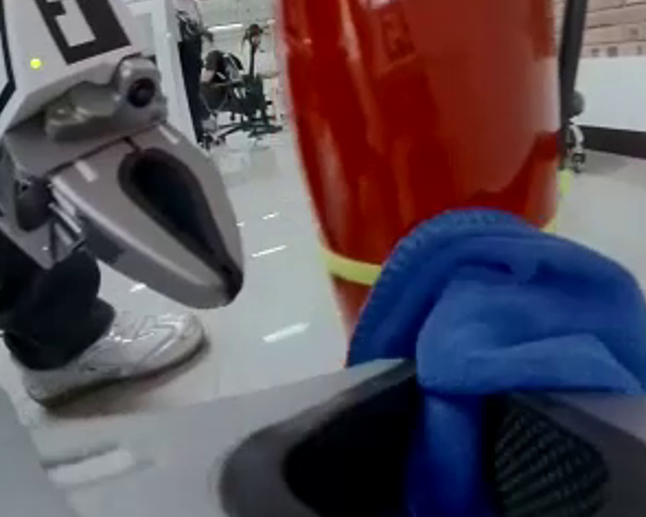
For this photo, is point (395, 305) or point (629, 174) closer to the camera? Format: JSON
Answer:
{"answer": "point (395, 305)"}
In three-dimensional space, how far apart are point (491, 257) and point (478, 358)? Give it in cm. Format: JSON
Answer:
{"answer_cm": 3.3}
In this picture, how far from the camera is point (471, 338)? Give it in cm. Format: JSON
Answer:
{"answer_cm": 8.9}
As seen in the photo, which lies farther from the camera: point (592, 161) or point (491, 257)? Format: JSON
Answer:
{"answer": "point (592, 161)"}
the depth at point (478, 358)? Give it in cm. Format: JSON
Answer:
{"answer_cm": 8.5}
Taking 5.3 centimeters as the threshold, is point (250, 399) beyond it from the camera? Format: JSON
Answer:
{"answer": true}
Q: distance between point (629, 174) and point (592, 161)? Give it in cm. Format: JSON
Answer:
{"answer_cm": 19.4}
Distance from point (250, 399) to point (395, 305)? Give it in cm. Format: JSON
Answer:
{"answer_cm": 5.1}
